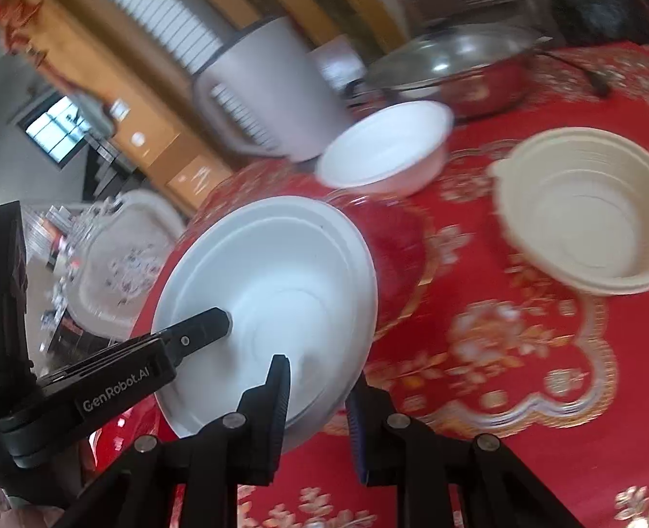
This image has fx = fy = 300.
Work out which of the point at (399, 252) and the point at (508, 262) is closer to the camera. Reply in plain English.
From the camera's viewpoint, the closer of the point at (399, 252) and the point at (508, 262) is the point at (508, 262).
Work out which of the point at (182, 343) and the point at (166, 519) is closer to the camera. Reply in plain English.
From the camera's viewpoint, the closer of the point at (182, 343) and the point at (166, 519) is the point at (166, 519).
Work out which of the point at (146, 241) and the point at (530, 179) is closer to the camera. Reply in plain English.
From the camera's viewpoint, the closer of the point at (146, 241) and the point at (530, 179) is the point at (530, 179).
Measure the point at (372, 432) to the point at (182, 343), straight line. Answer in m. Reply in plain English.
The segment joining the point at (372, 432) and the point at (182, 343) has a length of 0.111 meters.
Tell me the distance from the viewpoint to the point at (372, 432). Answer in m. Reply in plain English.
Along the camera's viewing axis, the point at (372, 432) is 0.074 meters out.
